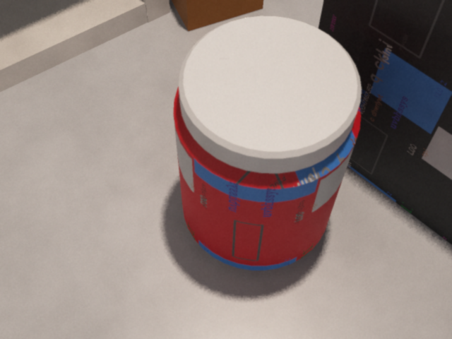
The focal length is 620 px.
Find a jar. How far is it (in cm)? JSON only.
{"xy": [264, 138], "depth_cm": 24.0}
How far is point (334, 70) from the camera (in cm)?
25.9
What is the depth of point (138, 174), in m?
0.36
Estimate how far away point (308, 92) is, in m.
0.25
